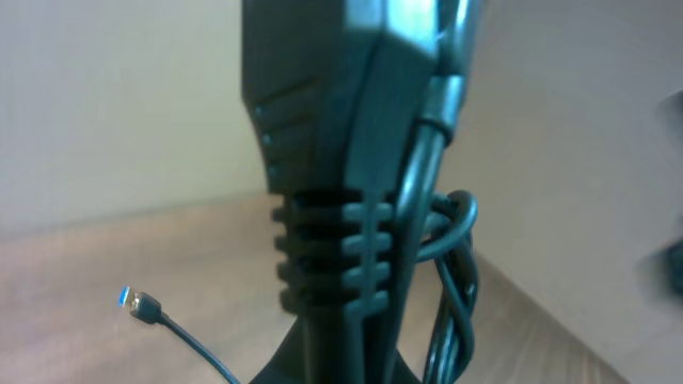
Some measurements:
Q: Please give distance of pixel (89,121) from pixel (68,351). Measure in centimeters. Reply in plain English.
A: The 3D distance between pixel (89,121) and pixel (68,351) comes to 23.0 cm.
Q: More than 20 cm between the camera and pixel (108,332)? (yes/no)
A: yes
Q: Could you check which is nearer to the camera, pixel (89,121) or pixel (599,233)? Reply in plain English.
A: Between pixel (599,233) and pixel (89,121), the nearer to the camera turns out to be pixel (89,121).
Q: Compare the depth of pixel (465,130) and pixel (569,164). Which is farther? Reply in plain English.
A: As for pixel (465,130) and pixel (569,164), the farther away is pixel (465,130).
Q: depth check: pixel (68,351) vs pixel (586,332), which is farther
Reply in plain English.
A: Of pixel (68,351) and pixel (586,332), the camera is farther from pixel (586,332).
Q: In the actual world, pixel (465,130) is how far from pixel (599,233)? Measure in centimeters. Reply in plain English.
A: distance from pixel (465,130) to pixel (599,233) is roughly 34.4 cm
